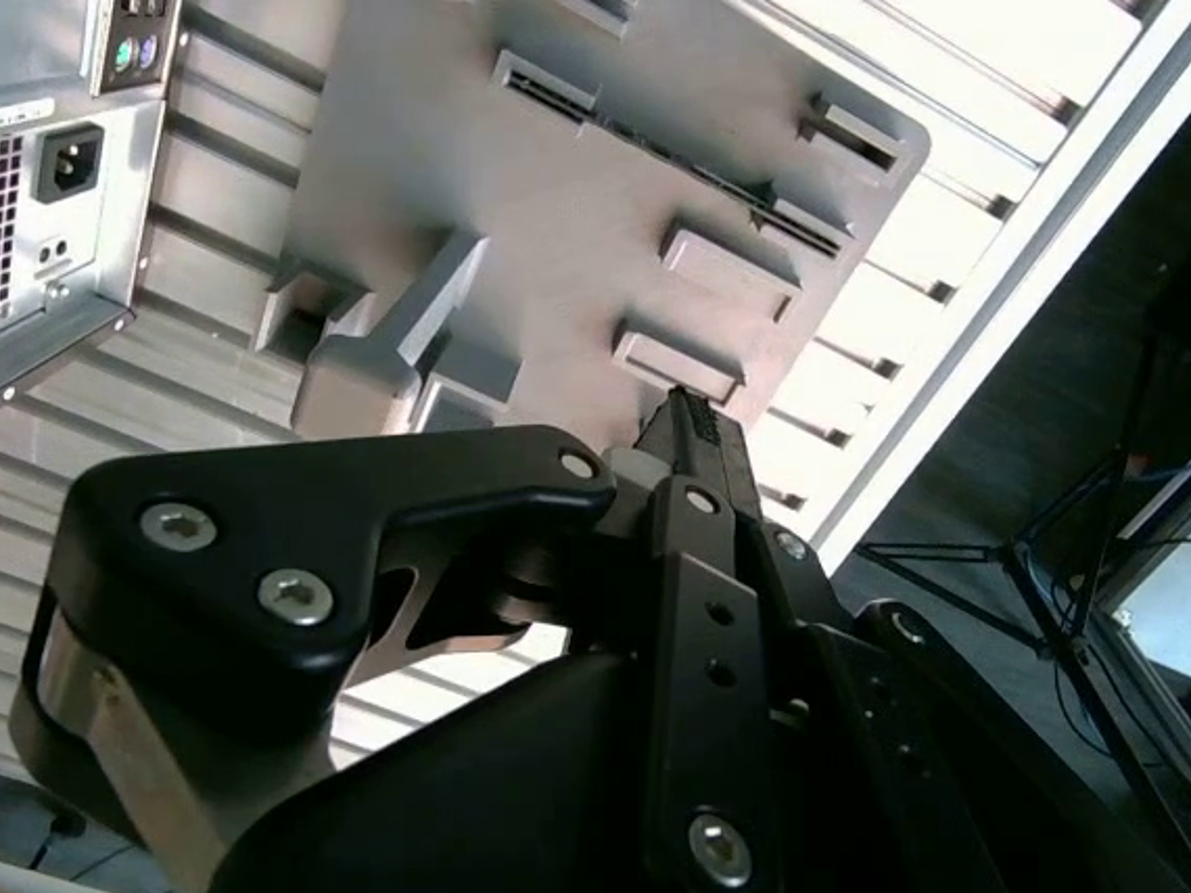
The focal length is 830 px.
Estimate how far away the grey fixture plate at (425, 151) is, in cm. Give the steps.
Actual size ≈ 21.7 cm
Edges: (338, 41), (811, 333)
Apparent size = √((811 - 338)² + (333 - 41)²) = 556 px
Distance from the camera = focal length × actual size / apparent size = 830 × 21.7 / 556 = 32.4 cm
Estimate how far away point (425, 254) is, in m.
0.34
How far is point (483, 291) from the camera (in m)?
0.35
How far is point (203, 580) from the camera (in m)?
0.07
